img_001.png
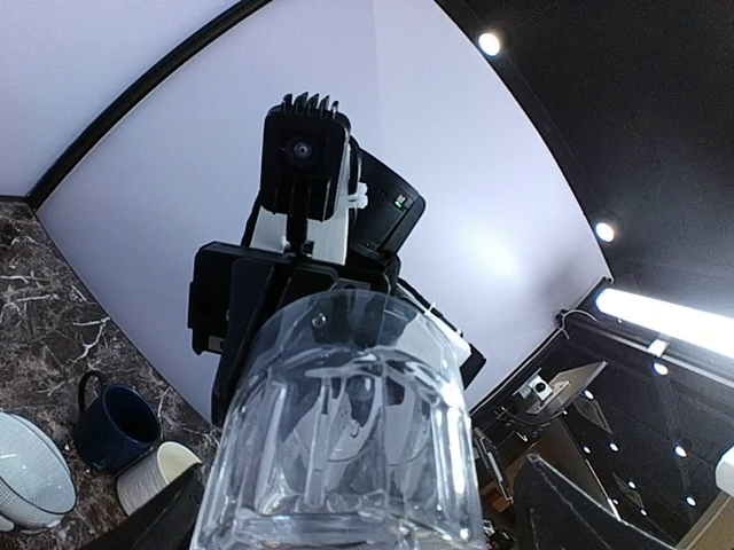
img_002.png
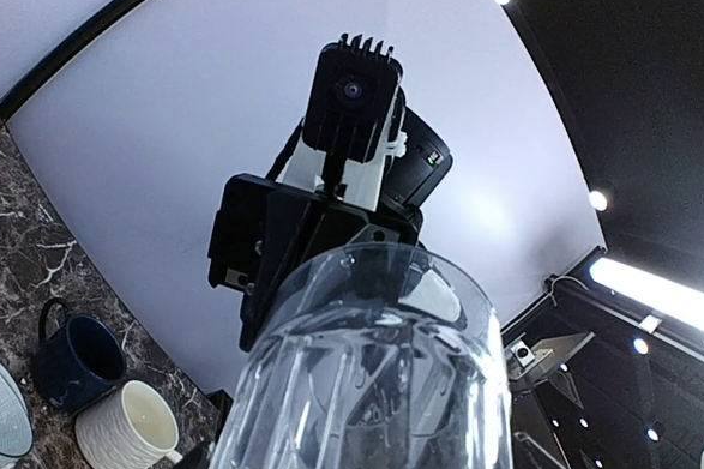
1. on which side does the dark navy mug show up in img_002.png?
Left.
